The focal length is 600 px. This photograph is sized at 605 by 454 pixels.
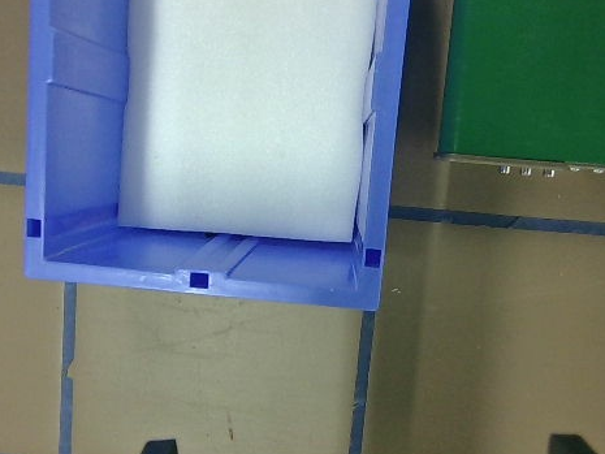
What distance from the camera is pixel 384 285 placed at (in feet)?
1.562

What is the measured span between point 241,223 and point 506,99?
0.201 meters

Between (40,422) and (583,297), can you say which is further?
(40,422)

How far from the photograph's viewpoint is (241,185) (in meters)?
0.438

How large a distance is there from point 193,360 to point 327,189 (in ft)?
0.610

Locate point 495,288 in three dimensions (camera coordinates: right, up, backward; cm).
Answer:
(15.1, -4.8, -46.9)

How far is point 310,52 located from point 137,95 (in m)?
0.127

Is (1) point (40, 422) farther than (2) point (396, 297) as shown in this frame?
Yes

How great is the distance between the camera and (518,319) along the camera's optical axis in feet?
1.545

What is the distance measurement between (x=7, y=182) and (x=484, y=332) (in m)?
0.401

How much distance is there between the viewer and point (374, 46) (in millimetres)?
412

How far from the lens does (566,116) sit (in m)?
0.374

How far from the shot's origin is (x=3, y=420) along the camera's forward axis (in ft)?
1.701

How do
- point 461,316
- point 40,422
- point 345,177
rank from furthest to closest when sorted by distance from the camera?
point 40,422 > point 461,316 > point 345,177

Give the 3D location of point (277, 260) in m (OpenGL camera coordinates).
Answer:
(-0.016, -0.022, -0.396)

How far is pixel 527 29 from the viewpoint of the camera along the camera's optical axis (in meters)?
0.370

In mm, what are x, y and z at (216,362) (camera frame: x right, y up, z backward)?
(-71, -111, -496)

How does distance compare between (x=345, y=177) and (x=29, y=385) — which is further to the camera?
(x=29, y=385)

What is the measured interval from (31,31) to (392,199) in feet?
0.883

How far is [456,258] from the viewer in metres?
0.468

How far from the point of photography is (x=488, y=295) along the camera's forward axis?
1.543 ft

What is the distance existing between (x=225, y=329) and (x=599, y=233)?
0.992ft

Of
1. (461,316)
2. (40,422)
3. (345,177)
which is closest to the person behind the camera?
(345,177)
